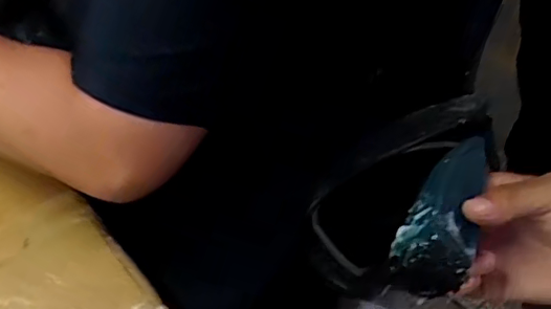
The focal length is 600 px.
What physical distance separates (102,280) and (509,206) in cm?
32.1

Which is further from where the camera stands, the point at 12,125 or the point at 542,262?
the point at 12,125

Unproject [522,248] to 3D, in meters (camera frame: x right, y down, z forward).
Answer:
(0.147, 0.056, 0.356)

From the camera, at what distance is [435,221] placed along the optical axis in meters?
0.30

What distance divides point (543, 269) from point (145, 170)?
28.1 cm

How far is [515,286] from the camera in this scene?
36.5cm

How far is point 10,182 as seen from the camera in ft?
1.88

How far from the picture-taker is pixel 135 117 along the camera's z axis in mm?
426

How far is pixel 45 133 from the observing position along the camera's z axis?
44.5 cm

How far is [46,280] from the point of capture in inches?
19.46

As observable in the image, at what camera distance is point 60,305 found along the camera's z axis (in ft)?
1.55

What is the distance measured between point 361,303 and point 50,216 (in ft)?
2.57

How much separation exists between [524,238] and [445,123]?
42.8 cm

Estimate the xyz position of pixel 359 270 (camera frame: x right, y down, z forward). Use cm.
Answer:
(11.8, 16.3, 84.1)

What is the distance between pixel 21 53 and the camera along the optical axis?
444mm

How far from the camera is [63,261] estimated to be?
0.51m

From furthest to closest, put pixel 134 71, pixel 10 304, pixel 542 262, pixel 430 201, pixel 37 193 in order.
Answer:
pixel 37 193, pixel 10 304, pixel 134 71, pixel 542 262, pixel 430 201

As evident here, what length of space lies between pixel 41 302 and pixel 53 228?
77mm

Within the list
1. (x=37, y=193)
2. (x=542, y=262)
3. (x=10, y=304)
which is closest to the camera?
(x=542, y=262)

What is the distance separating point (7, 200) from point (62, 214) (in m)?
0.06

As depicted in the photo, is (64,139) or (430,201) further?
(64,139)

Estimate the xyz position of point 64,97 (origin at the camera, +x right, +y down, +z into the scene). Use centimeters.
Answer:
(-15.1, -4.0, 43.1)

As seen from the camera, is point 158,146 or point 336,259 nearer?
point 158,146
